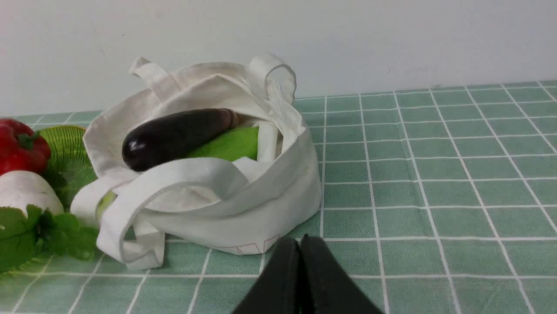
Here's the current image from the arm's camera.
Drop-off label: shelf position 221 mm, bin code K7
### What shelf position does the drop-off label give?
221 mm

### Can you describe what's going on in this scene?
A slouchy white bag with produce inside sits on a green tiled surface marked with pale grid lines. More items, including something red, something white and some leafy greens, are gathered at the left edge. A dark gripper reaches in from the bottom, and a plain pale wall is behind everything.

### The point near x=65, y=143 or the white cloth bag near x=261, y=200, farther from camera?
The point near x=65, y=143.

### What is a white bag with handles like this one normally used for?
Carrying groceries or other items

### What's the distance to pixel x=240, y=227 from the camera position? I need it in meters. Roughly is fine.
0.32 meters.

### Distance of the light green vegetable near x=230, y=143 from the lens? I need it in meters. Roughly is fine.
0.43 meters.

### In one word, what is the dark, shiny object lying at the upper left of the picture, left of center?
Eggplant

